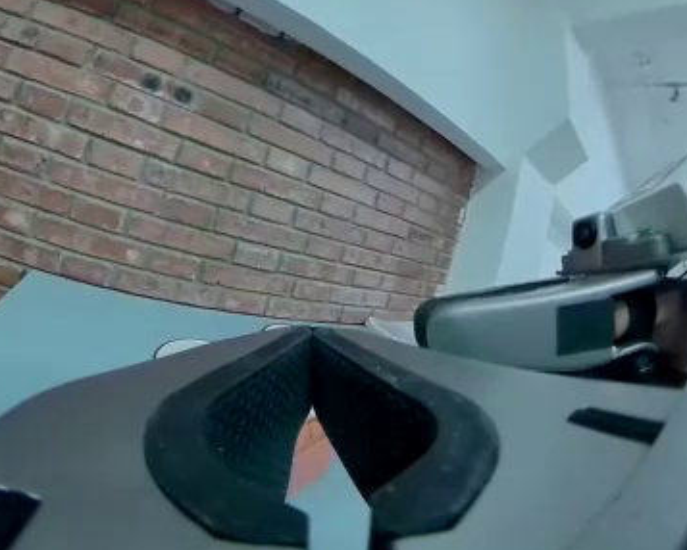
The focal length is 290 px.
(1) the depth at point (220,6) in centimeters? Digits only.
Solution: 41.3
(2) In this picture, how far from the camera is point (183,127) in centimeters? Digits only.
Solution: 47.8
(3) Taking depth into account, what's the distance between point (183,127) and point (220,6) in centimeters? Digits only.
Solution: 29.5
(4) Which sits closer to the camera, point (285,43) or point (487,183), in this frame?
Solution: point (285,43)
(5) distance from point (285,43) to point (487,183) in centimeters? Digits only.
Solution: 89.4
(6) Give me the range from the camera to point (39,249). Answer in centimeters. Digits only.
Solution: 39.5
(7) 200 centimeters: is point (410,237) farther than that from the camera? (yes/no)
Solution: no
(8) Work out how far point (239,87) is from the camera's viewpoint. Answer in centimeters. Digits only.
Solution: 51.0
